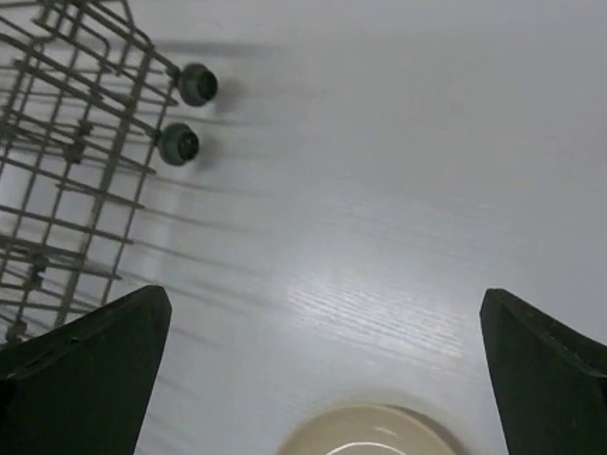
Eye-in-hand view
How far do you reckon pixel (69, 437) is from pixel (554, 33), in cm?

37.0 cm

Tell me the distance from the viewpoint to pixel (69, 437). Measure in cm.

10.1 cm

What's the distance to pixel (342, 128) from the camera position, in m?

0.420 m

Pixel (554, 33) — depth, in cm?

35.6 cm

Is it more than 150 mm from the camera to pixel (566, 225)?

Yes

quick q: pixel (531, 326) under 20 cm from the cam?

Yes

